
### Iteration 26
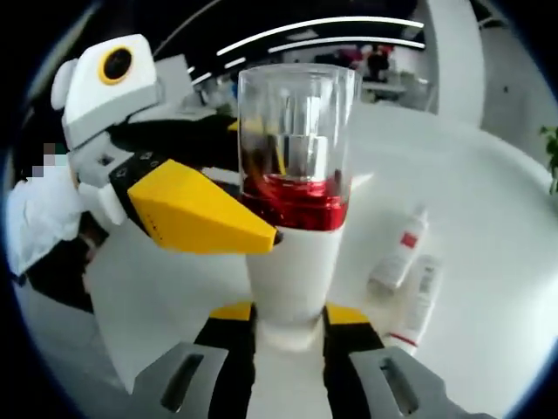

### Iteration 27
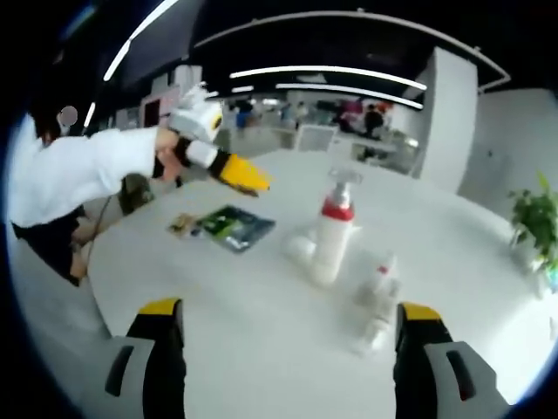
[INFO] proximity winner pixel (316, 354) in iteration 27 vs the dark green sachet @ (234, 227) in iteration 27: pixel (316, 354) in iteration 27

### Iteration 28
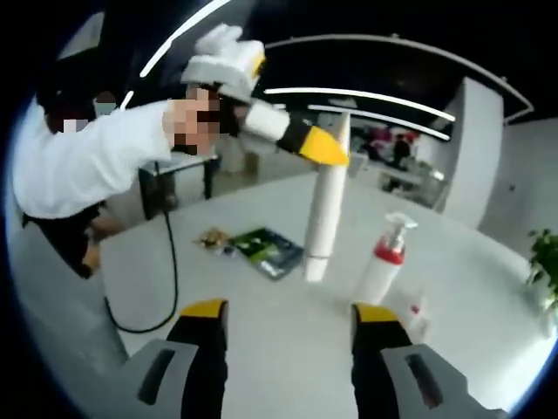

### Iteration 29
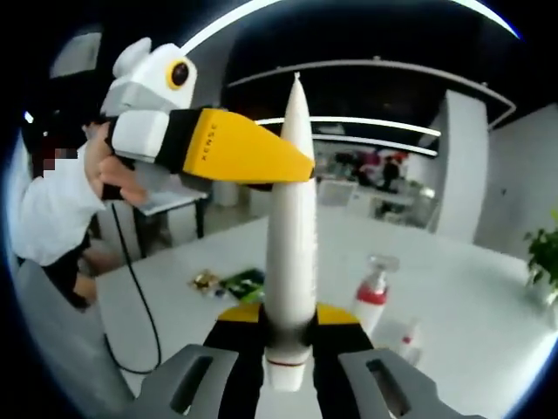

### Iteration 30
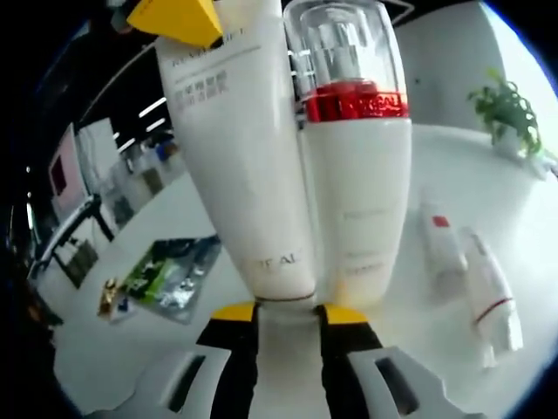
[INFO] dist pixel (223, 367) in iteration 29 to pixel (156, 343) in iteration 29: 27.8 centimetres
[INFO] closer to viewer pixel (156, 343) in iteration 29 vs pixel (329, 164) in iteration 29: pixel (156, 343) in iteration 29

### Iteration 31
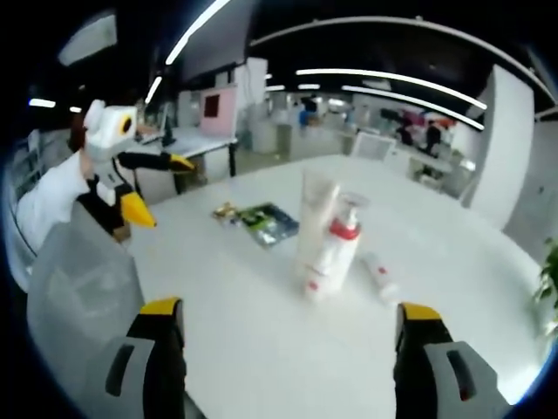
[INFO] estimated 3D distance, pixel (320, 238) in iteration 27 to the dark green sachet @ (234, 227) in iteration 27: 21.1 centimetres
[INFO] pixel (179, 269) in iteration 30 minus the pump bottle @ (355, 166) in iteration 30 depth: 12.5 centimetres
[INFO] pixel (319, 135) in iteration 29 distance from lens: 354.7 centimetres
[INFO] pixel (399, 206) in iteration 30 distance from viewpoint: 6.6 centimetres
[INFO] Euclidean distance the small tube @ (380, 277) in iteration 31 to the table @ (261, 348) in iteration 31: 22.6 centimetres
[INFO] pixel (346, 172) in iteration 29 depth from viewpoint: 356.8 centimetres
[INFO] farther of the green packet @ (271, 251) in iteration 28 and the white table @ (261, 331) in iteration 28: the green packet
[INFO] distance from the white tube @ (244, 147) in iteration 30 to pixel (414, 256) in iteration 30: 16.0 centimetres
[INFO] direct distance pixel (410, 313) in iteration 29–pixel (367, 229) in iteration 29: 57.5 centimetres
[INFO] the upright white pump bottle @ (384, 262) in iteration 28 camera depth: 18.6 centimetres
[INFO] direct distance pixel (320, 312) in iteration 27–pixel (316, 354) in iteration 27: 6.2 centimetres
